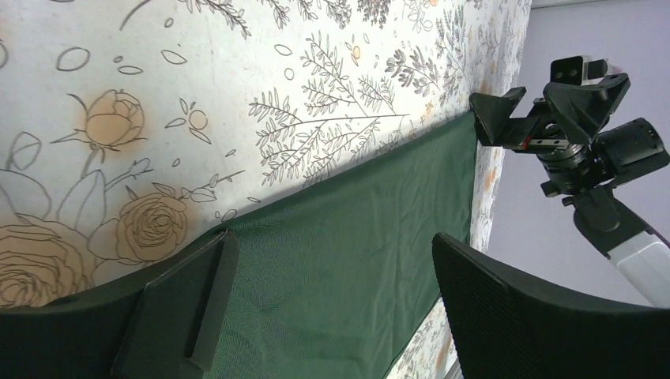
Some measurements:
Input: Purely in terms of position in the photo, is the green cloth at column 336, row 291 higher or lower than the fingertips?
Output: lower
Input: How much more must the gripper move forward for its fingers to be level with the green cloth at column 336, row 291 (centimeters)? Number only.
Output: 1.7
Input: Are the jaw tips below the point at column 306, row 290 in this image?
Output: no
